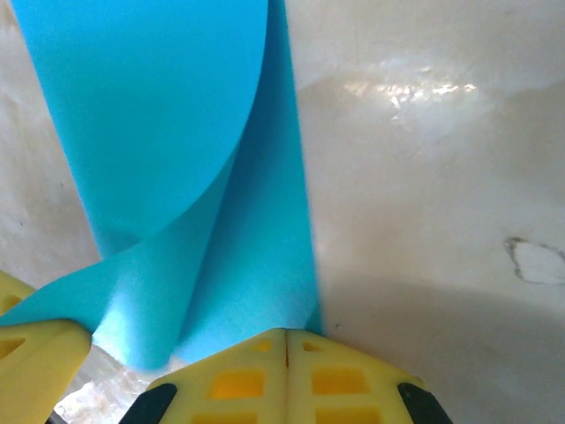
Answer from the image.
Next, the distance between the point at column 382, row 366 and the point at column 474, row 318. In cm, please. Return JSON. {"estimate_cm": 2.0}
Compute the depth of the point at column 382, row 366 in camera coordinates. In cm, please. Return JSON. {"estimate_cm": 7.0}
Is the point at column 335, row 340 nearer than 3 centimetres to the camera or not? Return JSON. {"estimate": false}
